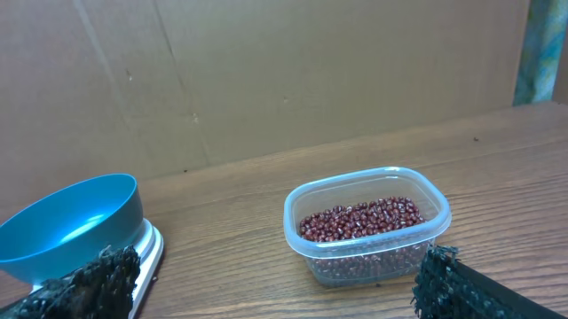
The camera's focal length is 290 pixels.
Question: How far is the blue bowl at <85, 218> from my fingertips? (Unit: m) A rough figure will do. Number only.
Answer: 0.44

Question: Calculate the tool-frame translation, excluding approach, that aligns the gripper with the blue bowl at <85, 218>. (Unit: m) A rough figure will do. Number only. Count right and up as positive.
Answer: (-0.29, -0.18)

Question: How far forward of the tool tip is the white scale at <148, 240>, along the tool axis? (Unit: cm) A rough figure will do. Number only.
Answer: 22

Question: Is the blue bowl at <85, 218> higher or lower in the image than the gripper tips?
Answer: Higher.

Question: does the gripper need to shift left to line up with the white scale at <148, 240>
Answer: Yes.

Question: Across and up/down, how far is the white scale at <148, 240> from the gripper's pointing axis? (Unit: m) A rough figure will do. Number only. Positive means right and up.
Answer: (-0.18, -0.18)

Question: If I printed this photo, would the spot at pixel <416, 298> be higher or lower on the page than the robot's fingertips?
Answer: Lower.

